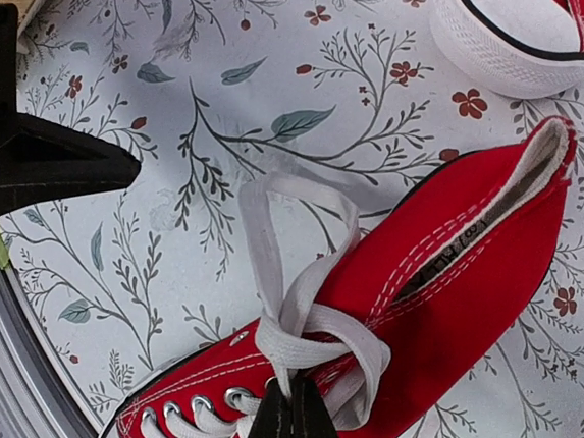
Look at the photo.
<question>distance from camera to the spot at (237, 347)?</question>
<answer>About 10.7 centimetres.</answer>
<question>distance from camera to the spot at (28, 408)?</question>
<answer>About 19.0 centimetres.</answer>
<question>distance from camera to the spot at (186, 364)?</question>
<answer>About 12.3 centimetres.</answer>
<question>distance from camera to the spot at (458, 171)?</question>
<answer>About 9.9 centimetres.</answer>
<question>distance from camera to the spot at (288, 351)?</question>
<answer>About 7.9 centimetres.</answer>
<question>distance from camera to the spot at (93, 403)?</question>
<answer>About 17.5 centimetres.</answer>
